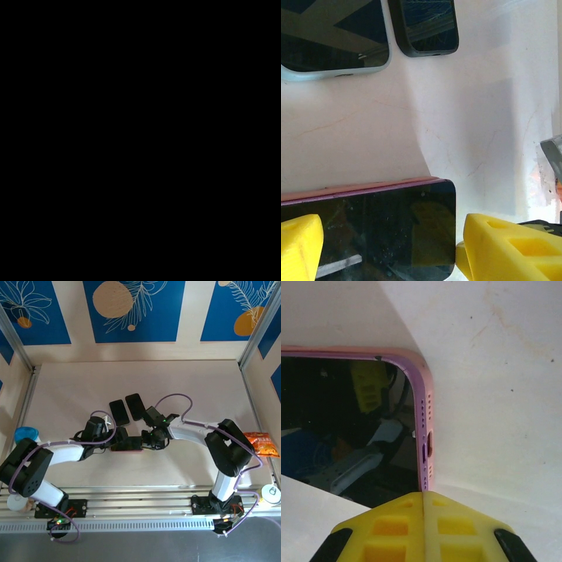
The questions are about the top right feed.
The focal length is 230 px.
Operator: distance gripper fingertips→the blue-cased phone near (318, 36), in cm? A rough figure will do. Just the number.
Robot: 9
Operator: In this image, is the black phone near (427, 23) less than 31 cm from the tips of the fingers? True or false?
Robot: True.
